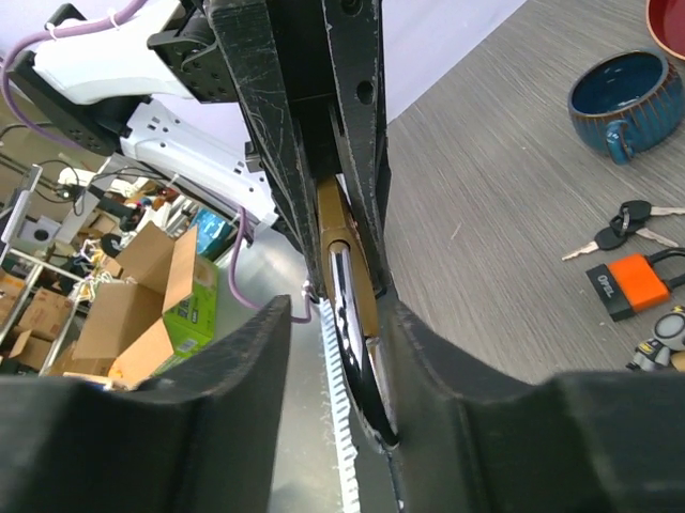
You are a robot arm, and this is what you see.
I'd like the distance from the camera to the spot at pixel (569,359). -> 343 mm
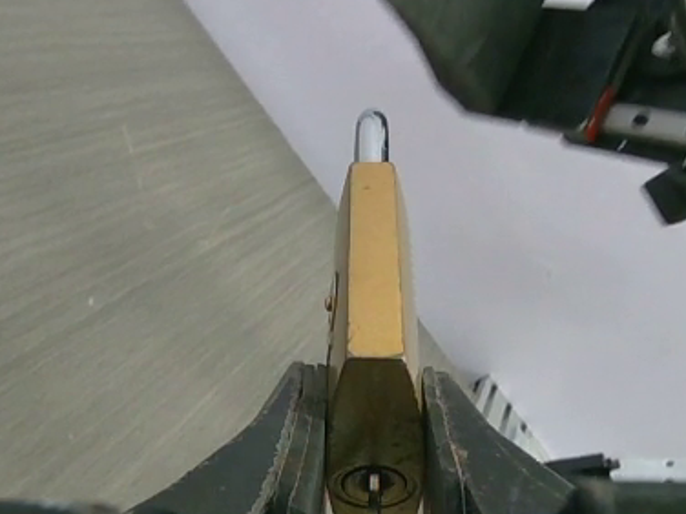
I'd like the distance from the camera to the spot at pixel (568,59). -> 263 mm
